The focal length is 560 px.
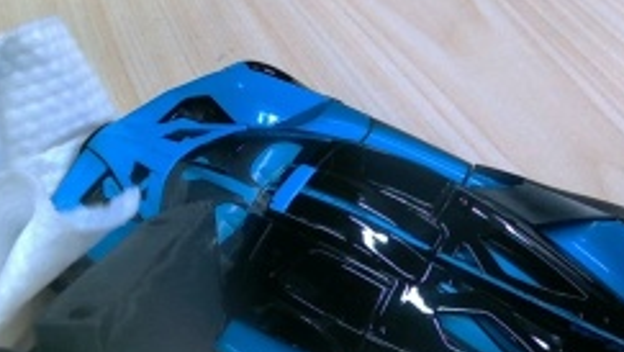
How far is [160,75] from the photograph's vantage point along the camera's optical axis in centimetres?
18.3

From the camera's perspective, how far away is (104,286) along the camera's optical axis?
68mm

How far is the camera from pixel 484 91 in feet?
0.543

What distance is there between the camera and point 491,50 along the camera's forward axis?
0.578 feet

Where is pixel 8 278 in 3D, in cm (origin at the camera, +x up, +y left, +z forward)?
(-1.7, 5.0, 10.0)

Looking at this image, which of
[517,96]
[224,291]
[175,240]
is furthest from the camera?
[517,96]

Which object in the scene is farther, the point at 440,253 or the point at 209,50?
the point at 209,50

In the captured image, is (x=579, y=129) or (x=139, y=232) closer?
(x=139, y=232)

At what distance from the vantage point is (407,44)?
7.13 inches

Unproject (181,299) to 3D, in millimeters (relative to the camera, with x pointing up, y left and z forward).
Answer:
(-17, 17, 77)

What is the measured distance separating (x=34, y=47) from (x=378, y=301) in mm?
94

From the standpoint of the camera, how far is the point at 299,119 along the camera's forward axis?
0.132 metres

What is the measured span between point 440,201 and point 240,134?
2.02 inches

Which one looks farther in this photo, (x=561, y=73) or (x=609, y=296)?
(x=561, y=73)

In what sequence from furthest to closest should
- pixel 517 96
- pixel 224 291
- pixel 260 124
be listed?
pixel 517 96
pixel 260 124
pixel 224 291

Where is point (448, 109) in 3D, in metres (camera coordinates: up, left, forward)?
(0.020, -0.041, 0.162)

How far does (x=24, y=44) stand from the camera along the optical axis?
5.14 inches

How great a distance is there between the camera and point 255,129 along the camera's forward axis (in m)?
0.132

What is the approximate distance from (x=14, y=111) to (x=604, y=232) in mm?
129

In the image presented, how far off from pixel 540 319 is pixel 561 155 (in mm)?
72

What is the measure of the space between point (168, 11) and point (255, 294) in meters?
0.134

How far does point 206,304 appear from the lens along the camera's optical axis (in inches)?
3.42

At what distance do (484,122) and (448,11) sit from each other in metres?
0.052
